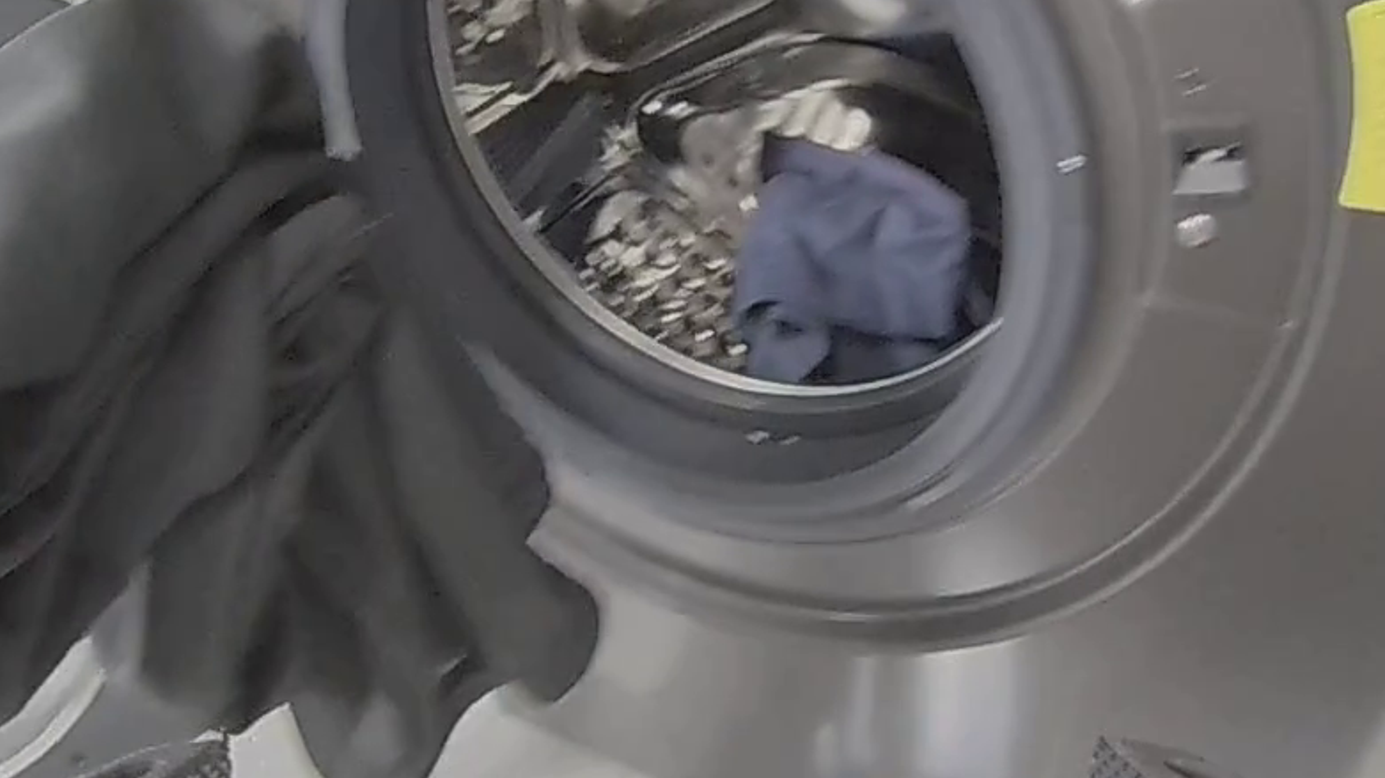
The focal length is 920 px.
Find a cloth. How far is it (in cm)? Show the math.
Position in the image: (857, 247)
Endpoints: (738, 254), (967, 283)
Apparent size = √((967 − 738)² + (283 − 254)²) = 231 px
Physical size ≈ 11.6 cm
Distance from the camera = focal length × physical size / apparent size = 920 × 11.6 / 231 = 46.2 cm
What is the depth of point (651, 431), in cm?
43.9
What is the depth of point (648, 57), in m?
0.660
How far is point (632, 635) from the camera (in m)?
0.496
